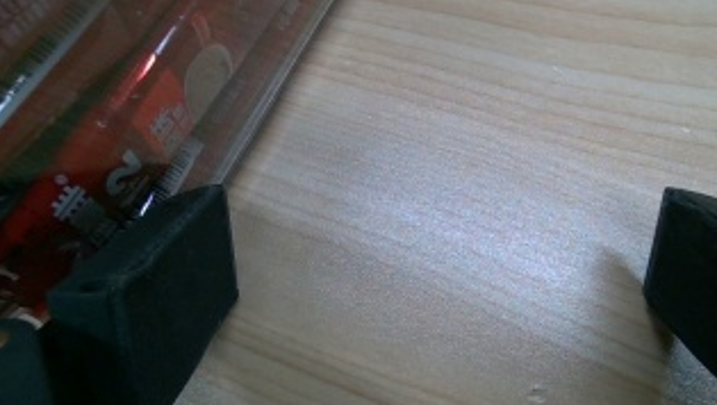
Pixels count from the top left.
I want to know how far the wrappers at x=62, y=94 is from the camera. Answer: 9.9 cm, roughly.
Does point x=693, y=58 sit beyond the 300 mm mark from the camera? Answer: No.
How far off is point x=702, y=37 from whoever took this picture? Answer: 14.5 cm, roughly.
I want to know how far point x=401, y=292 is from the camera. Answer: Around 12.8 cm.
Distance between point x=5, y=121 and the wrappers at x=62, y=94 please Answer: 1.1 cm
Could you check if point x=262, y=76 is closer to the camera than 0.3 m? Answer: Yes.
